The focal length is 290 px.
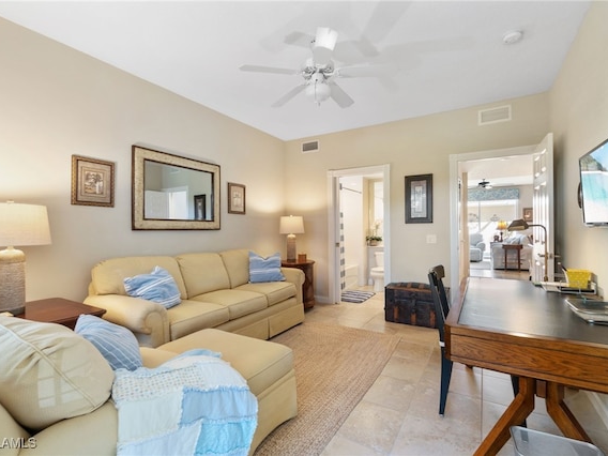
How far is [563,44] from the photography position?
2.43 m

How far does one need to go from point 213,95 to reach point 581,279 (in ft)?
12.5

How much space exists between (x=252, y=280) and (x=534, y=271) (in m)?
3.38

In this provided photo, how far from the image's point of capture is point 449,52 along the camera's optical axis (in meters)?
2.55

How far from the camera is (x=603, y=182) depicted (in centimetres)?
169

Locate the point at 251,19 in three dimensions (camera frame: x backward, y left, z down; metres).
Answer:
(-2.13, 0.39, -1.54)

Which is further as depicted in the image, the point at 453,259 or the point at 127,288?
the point at 453,259

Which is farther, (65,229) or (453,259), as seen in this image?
(453,259)

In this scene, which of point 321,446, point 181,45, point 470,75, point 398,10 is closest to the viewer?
point 321,446

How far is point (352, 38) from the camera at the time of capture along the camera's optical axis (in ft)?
7.66

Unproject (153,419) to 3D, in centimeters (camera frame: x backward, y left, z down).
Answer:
(-94, 49, 62)

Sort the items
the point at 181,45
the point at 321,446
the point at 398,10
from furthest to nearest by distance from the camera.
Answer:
the point at 181,45, the point at 398,10, the point at 321,446

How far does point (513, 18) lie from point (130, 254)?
12.7 ft

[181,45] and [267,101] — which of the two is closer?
[181,45]

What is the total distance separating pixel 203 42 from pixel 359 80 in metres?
1.54

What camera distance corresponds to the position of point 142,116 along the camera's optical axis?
9.91 feet

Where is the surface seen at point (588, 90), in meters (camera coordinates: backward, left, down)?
(-2.12, -2.10, -1.02)

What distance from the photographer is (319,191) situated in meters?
4.84

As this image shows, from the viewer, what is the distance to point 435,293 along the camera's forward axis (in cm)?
193

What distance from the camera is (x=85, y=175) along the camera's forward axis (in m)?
2.57

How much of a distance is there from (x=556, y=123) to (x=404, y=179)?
171cm

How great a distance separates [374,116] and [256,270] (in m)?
2.66

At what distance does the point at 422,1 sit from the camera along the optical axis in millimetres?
1955
